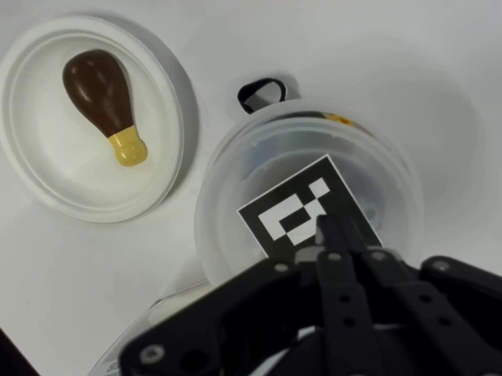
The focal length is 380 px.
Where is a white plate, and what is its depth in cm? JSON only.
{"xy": [58, 150], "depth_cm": 30.7}
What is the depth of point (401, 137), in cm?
25.9
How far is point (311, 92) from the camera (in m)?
0.26
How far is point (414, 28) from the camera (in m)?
0.24
